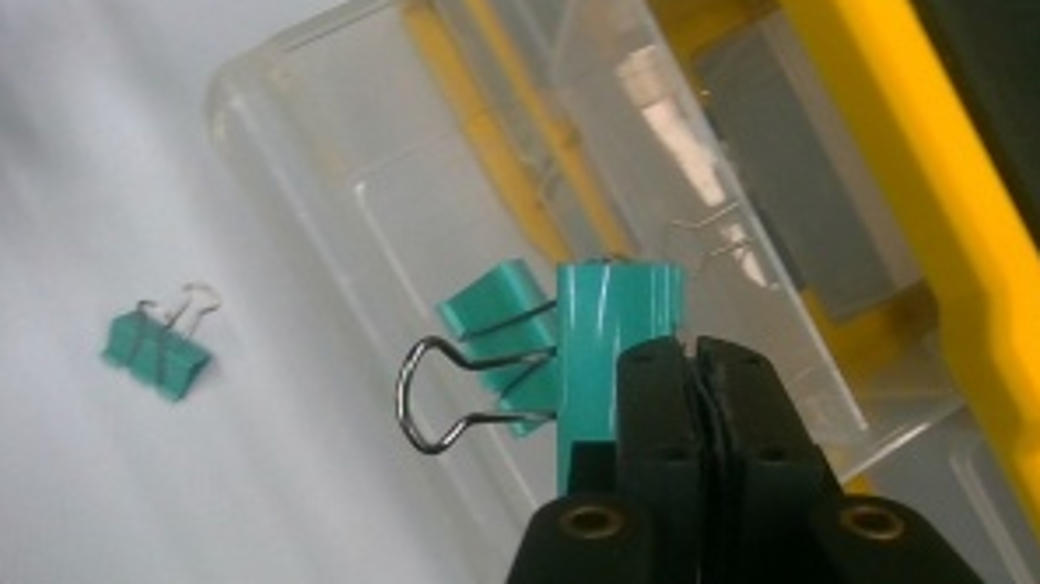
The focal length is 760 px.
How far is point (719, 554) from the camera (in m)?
0.086
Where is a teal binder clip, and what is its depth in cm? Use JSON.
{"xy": [618, 305], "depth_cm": 12.2}
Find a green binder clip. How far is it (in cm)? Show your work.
Position in the image: (148, 344)
Edges: (137, 379), (195, 283)
Size in the image = sqrt((195 - 137)^2 + (379 - 283)^2) = 112 px
True size: about 5.5 cm
Depth = focal length * true size / size in the image = 760 * 5.5 / 112 = 37.3 cm
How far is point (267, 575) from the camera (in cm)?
39.4
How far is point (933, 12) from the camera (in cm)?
12.8
